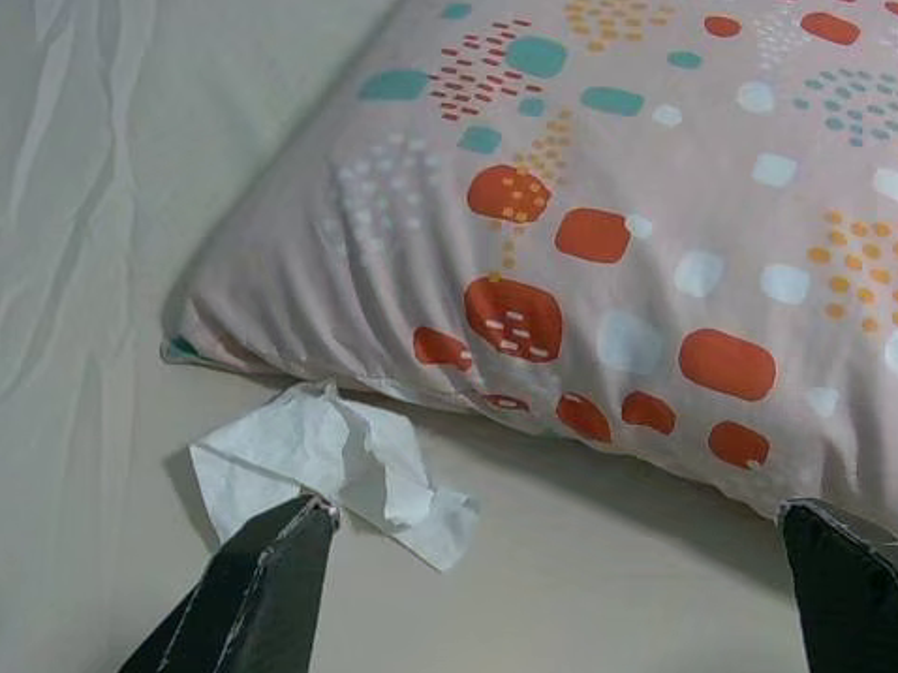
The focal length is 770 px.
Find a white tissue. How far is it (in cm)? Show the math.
Position in the image: (348, 452)
Opposite edges: (190, 451), (431, 484)
Size in the image = √((431 - 190)² + (484 - 451)²) = 243 px
Physical size ≈ 11.5 cm
Depth = focal length × physical size / size in the image = 770 × 11.5 / 243 = 36.4 cm
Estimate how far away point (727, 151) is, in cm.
33.9
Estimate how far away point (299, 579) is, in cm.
9.7
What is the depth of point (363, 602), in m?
0.360
